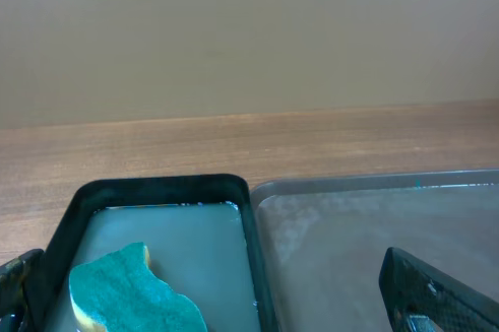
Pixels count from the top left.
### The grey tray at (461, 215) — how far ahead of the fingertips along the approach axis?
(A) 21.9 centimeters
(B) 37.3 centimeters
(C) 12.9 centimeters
A

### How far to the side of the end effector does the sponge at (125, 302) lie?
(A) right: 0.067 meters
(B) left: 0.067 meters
B

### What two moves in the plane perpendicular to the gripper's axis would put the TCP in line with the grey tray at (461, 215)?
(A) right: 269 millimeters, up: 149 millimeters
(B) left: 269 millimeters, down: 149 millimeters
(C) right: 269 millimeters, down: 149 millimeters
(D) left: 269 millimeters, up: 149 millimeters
C

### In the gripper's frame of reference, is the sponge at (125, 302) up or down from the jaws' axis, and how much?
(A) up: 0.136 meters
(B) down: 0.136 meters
B

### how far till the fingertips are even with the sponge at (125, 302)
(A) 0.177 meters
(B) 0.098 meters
B

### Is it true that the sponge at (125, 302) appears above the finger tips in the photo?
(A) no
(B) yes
A

